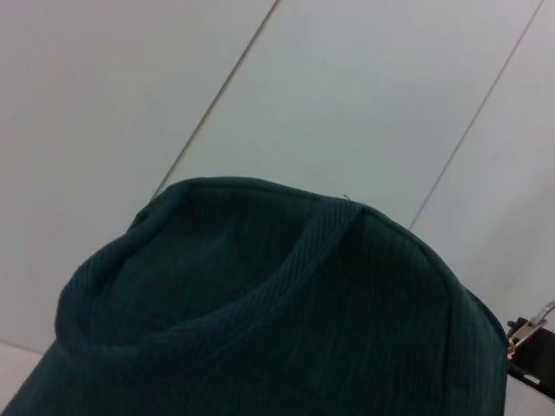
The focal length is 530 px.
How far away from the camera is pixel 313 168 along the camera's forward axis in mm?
595

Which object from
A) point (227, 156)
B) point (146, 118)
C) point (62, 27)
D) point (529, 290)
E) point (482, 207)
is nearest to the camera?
point (62, 27)

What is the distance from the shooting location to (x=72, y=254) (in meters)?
0.45

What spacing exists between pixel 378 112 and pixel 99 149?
33.4 cm

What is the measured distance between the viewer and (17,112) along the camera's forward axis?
394mm

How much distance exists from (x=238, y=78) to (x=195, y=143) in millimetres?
73

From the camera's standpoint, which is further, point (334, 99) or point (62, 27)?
point (334, 99)

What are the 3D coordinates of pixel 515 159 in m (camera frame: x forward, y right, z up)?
(0.861, 0.378, 0.077)

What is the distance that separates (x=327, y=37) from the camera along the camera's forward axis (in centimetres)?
55.0

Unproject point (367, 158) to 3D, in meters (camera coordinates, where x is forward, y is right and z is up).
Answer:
(0.645, 0.108, 0.060)

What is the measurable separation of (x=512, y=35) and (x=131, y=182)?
1.895 feet

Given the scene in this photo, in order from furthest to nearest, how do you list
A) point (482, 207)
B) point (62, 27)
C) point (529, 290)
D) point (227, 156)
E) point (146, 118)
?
point (529, 290), point (482, 207), point (227, 156), point (146, 118), point (62, 27)

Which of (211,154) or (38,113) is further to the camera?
(211,154)

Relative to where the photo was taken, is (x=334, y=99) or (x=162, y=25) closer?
(x=162, y=25)

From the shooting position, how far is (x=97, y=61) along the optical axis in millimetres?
418

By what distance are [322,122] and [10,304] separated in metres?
0.35

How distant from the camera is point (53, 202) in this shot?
43.0 centimetres

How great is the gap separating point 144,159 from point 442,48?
15.98 inches

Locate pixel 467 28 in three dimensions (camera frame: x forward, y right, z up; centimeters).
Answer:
(68.6, 24.0, 22.7)

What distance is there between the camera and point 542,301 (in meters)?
1.10

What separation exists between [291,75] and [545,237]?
712 mm

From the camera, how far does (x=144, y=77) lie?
444 mm

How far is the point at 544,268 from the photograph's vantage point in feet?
3.47
